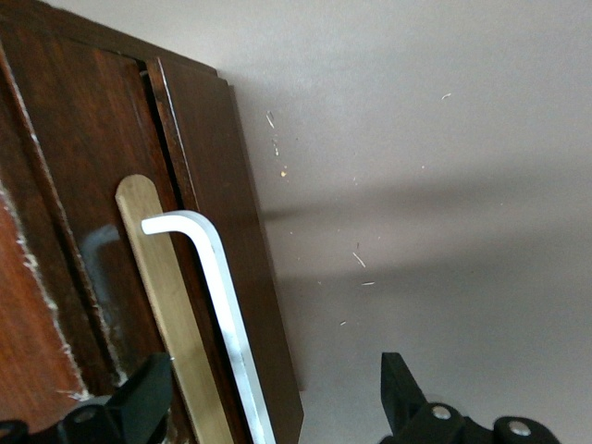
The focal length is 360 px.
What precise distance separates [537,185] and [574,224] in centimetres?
4.3

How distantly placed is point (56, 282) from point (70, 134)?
0.056 metres

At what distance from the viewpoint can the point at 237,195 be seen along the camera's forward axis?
26.9 centimetres

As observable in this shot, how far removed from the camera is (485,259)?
11.71 inches

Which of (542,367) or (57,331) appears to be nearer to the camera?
(57,331)

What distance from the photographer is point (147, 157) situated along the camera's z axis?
0.185 m

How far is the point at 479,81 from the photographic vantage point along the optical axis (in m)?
0.262

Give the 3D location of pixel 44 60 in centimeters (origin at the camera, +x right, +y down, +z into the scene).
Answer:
(-9.3, -6.1, 13.0)

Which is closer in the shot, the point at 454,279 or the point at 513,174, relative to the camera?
the point at 513,174

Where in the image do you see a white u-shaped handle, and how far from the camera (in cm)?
[222, 305], 17.0 cm

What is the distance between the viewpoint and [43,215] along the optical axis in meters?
0.123

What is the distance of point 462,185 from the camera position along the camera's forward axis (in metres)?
0.284

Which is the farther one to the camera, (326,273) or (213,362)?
(326,273)

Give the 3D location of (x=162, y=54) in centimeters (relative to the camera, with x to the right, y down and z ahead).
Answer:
(-8.1, -10.1, 21.0)

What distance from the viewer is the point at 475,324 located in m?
0.314

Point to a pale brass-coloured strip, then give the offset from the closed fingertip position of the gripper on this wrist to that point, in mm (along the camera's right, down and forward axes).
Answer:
(171, 296), offset (-54, -27, 16)

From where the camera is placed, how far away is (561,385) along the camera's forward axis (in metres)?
0.316

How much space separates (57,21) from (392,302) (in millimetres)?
296

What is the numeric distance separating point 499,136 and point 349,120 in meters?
0.115
